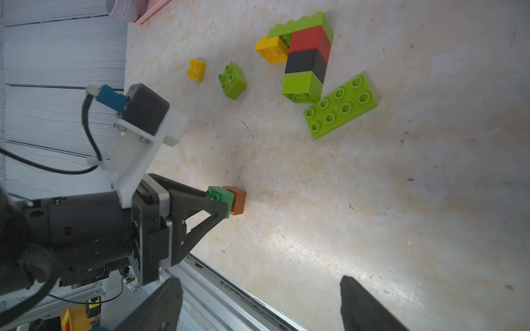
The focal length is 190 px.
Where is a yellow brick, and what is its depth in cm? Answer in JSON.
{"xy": [271, 49], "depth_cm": 21.4}
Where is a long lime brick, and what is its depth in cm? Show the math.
Location: (341, 106)
Endpoints: (331, 93), (348, 122)
Span in the image = sqrt((348 - 331)^2 + (122 - 93)^2) = 34 px
True span ≈ 3.3 cm
Distance from the camera = focal length * true span / span in the image = 190 * 3.3 / 34 = 18.4 cm
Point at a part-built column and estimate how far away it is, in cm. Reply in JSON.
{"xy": [308, 57], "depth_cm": 17.9}
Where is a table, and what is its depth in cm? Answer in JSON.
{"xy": [402, 201], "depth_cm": 15.8}
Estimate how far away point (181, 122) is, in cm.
16.2
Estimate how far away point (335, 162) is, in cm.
19.2
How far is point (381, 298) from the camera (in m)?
0.166
